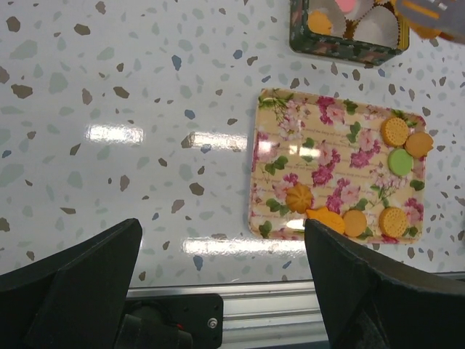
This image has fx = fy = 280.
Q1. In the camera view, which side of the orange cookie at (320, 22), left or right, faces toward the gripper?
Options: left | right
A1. left

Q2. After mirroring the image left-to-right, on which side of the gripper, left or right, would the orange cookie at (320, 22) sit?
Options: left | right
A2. left

